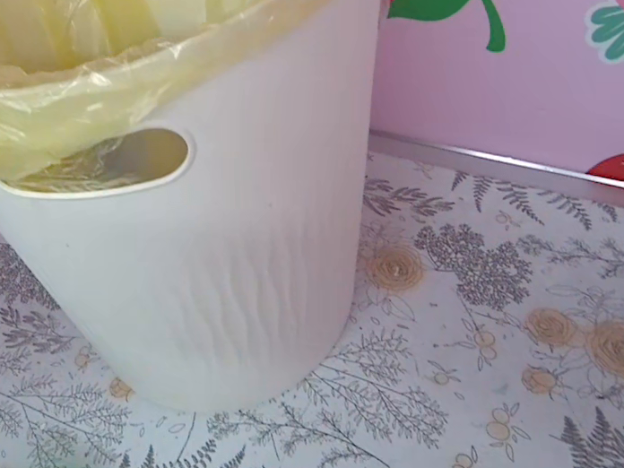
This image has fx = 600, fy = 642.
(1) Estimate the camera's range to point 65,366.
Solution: 46.1 cm
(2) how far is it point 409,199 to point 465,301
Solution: 9.9 cm
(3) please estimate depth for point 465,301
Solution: 48.4 cm
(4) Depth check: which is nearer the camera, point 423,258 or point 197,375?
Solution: point 197,375
